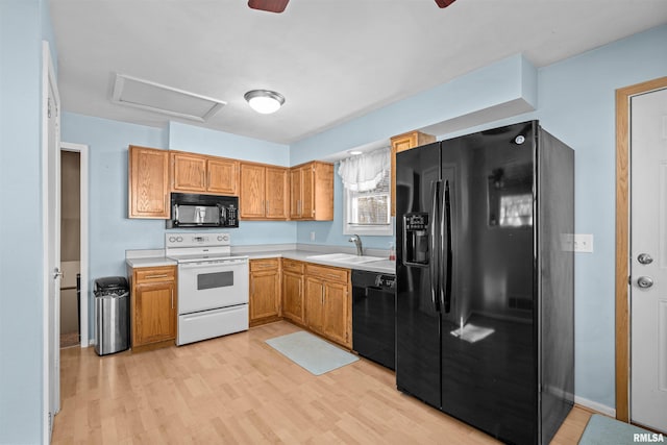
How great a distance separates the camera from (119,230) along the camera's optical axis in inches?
150

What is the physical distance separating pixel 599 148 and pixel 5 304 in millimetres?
3602

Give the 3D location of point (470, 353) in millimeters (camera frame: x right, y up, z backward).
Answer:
(876, -839, -2051)

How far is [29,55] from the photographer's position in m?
1.50

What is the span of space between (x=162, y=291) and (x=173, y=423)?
5.42ft

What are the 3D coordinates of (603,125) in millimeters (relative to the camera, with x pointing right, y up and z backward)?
(1928, 691, -2287)

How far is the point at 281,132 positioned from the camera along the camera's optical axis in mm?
4383

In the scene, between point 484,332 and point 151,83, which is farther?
point 151,83

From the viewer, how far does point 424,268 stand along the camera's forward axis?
233 centimetres

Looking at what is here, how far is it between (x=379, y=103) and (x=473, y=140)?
1527mm

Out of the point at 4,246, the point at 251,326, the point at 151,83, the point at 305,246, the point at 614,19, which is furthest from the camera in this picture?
the point at 305,246

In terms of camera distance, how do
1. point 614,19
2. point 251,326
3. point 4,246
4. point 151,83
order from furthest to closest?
1. point 251,326
2. point 151,83
3. point 614,19
4. point 4,246

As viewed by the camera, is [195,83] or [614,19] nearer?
[614,19]

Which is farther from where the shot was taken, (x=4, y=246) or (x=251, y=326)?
(x=251, y=326)

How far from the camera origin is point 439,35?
6.97ft

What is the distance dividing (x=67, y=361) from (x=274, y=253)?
2.47 m

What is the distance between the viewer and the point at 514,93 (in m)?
2.39

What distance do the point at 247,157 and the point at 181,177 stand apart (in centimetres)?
102

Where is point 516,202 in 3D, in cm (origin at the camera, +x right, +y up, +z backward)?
(106, 12, -186)

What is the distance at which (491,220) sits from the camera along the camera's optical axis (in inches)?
77.3

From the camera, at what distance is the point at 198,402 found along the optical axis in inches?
94.8

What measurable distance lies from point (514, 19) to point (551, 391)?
2287 mm

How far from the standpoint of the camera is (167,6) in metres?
1.86
